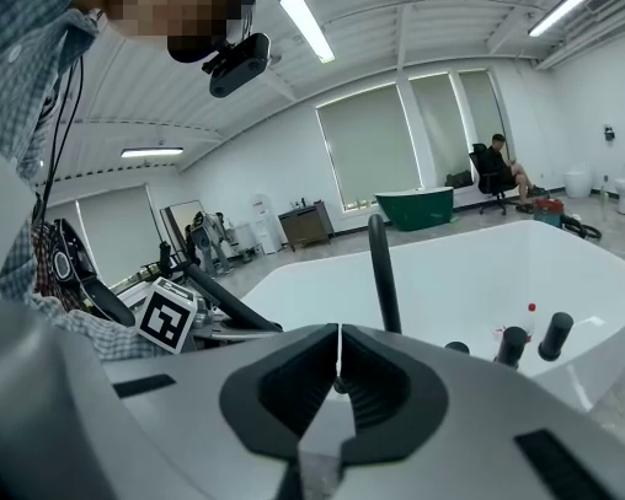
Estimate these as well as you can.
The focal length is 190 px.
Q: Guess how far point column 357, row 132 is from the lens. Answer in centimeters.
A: 287.8
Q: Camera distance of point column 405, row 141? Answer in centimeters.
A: 267.7
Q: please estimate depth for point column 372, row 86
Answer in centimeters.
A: 241.8
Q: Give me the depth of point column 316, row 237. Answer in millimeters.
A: 3341
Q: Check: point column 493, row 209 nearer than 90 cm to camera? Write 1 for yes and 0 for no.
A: 0
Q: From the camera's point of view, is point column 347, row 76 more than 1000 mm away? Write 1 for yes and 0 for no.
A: 1
